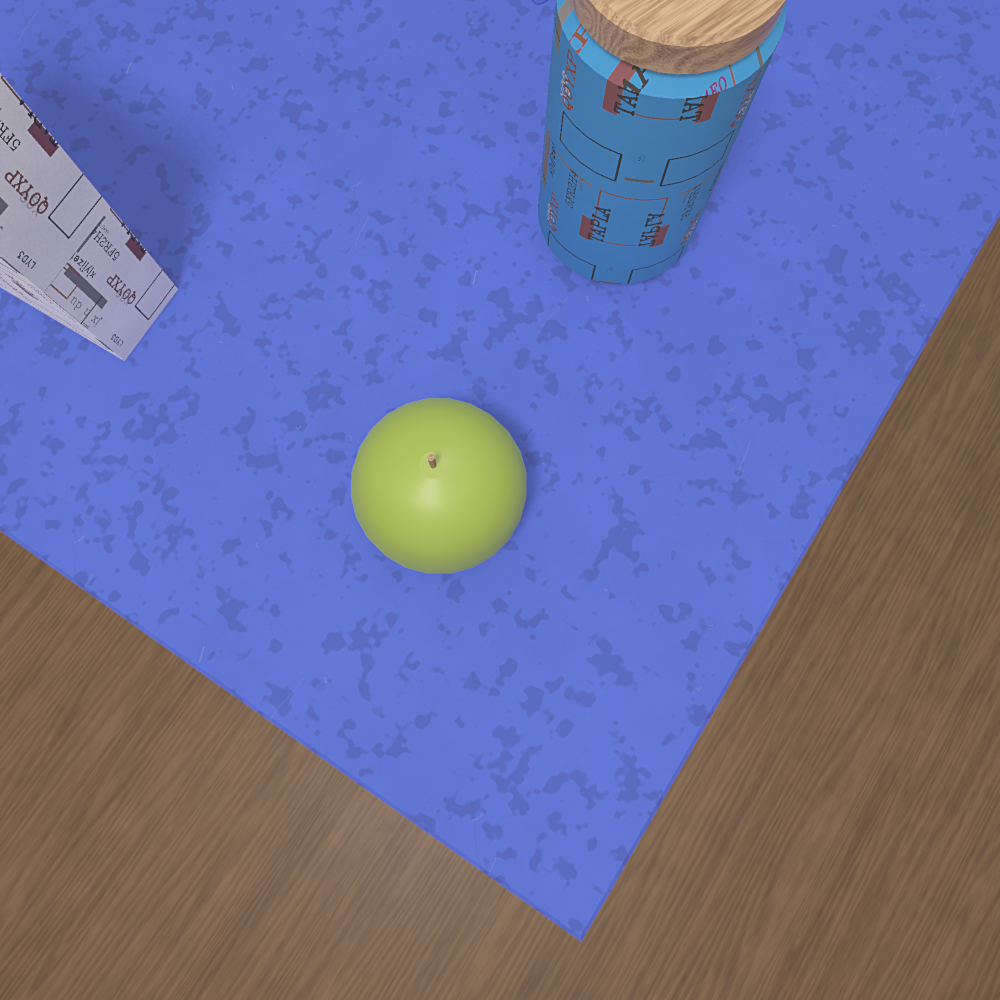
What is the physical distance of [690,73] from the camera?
0.808 ft

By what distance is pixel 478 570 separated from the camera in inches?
13.71

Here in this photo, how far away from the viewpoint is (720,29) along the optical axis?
0.235 meters

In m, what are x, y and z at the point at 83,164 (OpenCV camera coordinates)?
(-0.205, -0.165, 0.391)

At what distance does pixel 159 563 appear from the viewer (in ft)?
1.143

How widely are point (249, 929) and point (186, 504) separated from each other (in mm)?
1012

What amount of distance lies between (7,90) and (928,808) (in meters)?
1.343

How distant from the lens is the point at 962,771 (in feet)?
3.879

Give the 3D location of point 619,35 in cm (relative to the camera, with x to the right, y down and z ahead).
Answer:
(3.6, -14.0, 24.0)

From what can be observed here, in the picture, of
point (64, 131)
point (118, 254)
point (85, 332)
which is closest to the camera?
point (118, 254)

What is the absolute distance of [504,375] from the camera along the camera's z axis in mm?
368

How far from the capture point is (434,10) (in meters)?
0.411

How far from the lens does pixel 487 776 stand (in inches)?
12.97

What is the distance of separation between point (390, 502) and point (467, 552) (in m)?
0.035

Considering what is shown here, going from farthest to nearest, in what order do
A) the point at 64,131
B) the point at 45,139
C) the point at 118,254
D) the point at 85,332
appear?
the point at 64,131, the point at 85,332, the point at 118,254, the point at 45,139

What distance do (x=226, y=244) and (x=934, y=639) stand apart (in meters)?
1.209

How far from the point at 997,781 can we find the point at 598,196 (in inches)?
48.68

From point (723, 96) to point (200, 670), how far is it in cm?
29.7

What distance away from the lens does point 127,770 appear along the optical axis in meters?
1.179

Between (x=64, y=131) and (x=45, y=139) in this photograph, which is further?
(x=64, y=131)

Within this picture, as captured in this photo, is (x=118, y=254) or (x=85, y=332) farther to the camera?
(x=85, y=332)

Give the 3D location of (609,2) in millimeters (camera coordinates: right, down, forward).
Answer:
(33, -148, 237)

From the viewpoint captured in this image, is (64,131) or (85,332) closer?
(85,332)
